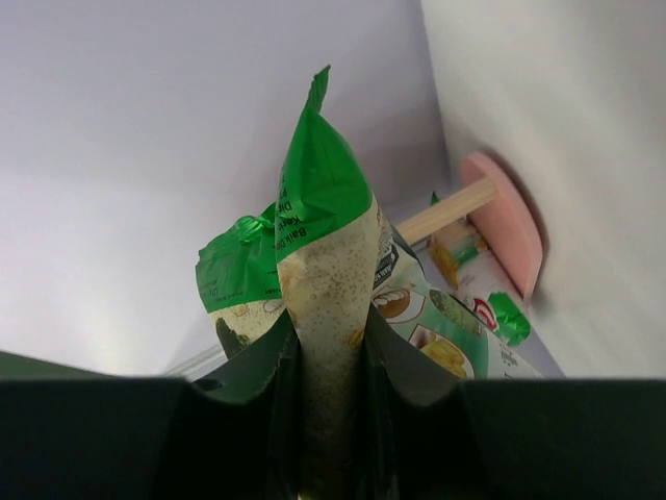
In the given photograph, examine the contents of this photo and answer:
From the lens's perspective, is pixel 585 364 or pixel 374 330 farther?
pixel 585 364

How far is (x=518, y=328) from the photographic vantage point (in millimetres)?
616

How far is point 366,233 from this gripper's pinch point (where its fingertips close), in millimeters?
50

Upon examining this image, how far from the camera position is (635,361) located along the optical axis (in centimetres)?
44.1

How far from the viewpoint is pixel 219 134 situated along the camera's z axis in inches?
21.55

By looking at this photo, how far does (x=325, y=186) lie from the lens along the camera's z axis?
10.5 centimetres

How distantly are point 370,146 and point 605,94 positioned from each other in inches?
17.19

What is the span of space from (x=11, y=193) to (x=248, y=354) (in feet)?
1.868

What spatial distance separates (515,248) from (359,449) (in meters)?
0.505

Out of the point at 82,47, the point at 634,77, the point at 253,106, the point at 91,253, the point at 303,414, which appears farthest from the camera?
the point at 91,253

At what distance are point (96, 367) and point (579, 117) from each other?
40.44 inches

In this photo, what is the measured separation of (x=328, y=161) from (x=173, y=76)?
0.436 meters

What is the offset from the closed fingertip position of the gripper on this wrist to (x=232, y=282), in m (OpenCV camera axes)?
(-0.043, -0.007, 0.026)

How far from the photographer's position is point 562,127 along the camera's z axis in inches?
13.25

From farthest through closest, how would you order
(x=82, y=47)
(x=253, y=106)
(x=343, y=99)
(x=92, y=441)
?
(x=343, y=99)
(x=253, y=106)
(x=82, y=47)
(x=92, y=441)

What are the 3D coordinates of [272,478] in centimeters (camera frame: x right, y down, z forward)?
(-1.2, 4.1, 7.4)

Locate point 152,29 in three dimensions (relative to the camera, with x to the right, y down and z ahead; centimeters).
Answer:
(-19.0, -23.1, 41.4)

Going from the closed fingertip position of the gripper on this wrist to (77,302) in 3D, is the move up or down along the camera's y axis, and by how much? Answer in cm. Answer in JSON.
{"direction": "down", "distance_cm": 6.6}

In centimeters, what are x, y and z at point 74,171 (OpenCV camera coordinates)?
(-33.1, -10.5, 50.9)

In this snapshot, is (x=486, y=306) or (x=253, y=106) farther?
(x=486, y=306)

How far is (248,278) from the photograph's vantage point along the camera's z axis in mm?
170

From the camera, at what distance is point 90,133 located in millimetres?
476

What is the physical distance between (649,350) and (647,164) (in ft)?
0.739

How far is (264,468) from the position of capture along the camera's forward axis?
6.9 cm

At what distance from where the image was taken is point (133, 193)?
0.570 meters

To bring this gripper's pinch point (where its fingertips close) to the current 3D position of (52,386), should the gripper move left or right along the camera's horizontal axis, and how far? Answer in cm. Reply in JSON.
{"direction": "left", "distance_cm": 2.2}

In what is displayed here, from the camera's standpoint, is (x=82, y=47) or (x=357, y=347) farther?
(x=82, y=47)
